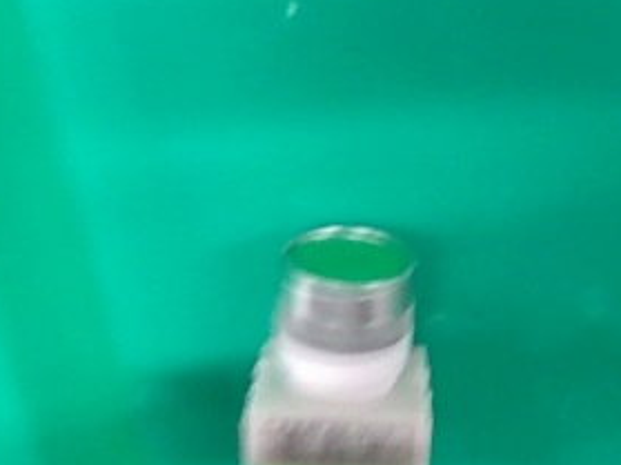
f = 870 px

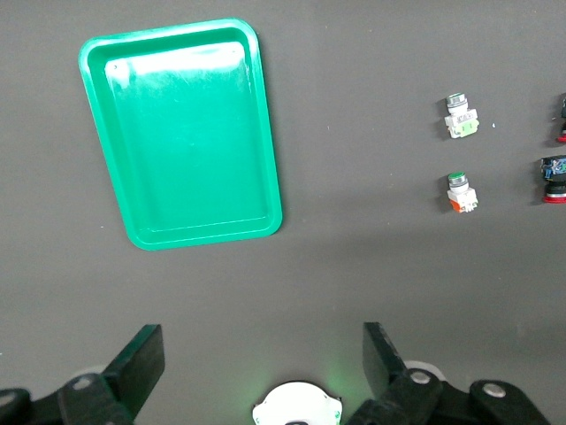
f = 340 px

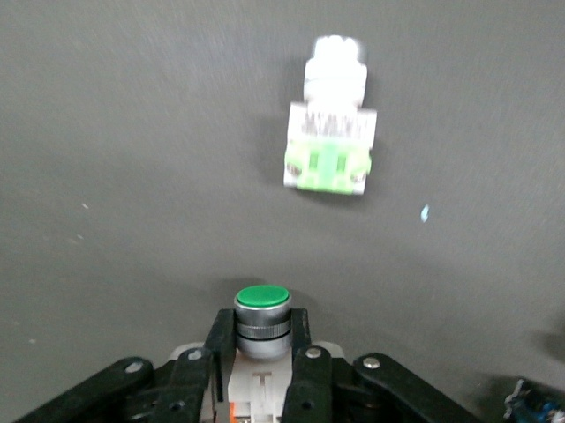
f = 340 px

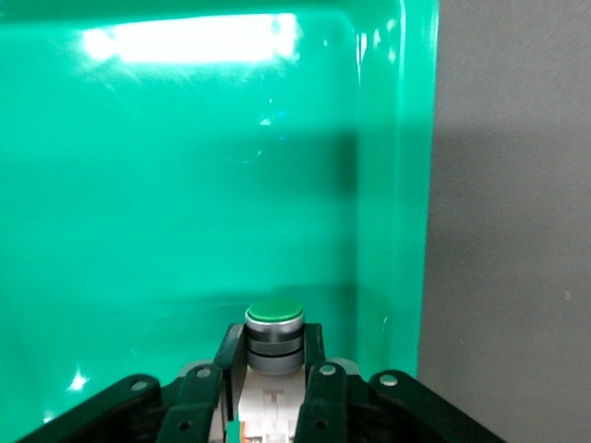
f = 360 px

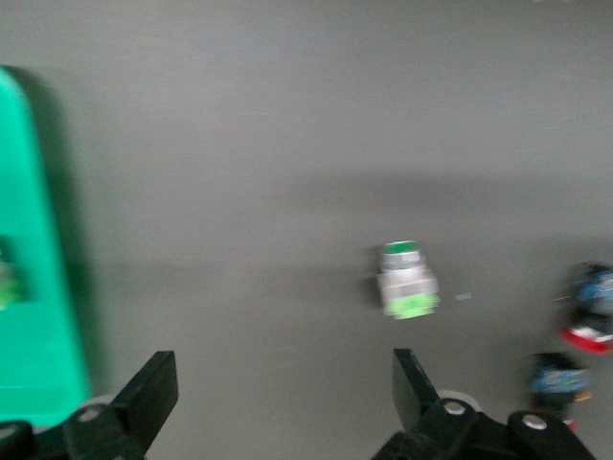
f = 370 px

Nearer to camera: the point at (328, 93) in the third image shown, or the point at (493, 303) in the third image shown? point at (328, 93) in the third image shown
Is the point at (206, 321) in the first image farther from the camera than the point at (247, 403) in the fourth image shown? Yes.
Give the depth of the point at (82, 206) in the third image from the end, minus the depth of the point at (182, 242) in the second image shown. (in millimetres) -401
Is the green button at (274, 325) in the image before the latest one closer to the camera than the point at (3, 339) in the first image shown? Yes.
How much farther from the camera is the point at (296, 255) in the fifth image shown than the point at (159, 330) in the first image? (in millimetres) 142
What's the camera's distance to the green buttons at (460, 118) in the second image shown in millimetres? 518
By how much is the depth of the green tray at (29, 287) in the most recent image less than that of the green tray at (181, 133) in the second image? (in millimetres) 207
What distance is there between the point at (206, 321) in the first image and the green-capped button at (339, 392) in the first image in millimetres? 37
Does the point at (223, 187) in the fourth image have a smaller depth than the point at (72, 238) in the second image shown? Yes.
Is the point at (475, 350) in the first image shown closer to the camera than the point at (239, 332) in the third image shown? No.
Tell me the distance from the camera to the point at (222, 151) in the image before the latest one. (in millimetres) 168
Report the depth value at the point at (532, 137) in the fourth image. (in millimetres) 165
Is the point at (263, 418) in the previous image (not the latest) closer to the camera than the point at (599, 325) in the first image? Yes.
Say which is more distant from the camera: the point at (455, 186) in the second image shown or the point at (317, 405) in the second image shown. point at (317, 405) in the second image shown
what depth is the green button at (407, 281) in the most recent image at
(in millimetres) 318
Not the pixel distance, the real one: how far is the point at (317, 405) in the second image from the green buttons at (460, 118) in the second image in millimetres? 586
